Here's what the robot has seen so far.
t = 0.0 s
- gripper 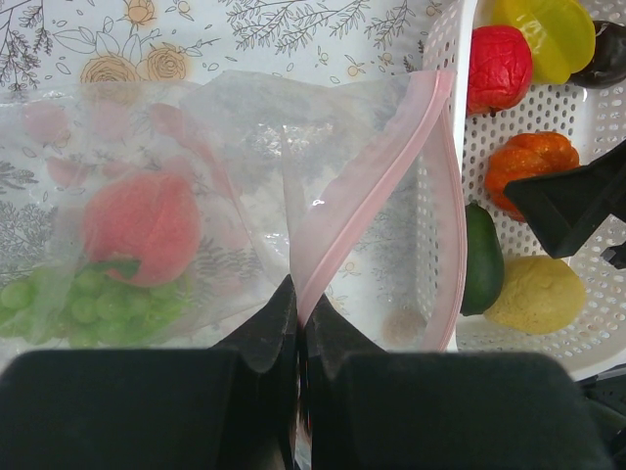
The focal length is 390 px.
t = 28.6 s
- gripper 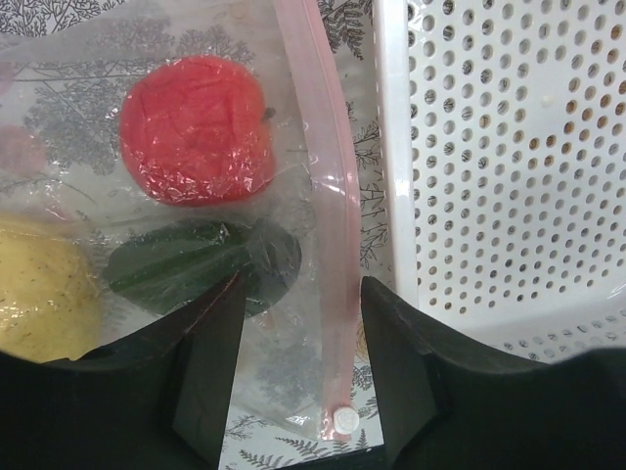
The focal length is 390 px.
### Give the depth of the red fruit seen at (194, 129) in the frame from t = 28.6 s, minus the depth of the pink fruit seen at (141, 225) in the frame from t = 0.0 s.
-0.127 m

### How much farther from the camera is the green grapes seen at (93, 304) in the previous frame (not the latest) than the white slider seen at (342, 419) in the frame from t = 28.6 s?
0.070 m

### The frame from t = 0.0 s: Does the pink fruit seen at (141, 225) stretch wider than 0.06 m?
yes

